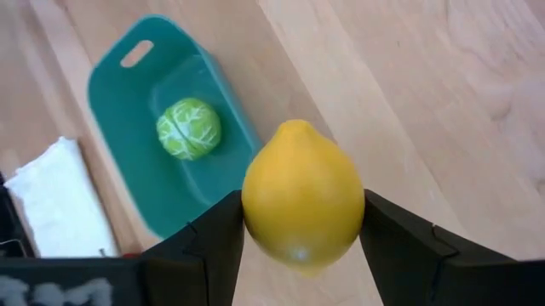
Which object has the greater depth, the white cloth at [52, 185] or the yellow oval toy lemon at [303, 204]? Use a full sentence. Of the white cloth at [52, 185] and the yellow oval toy lemon at [303, 204], the one farther from the camera is the white cloth.
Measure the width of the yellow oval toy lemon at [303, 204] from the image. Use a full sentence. The yellow oval toy lemon at [303, 204] measures 4.2 centimeters across.
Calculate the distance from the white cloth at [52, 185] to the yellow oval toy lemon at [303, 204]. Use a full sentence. The white cloth at [52, 185] and the yellow oval toy lemon at [303, 204] are 36.3 centimeters apart.
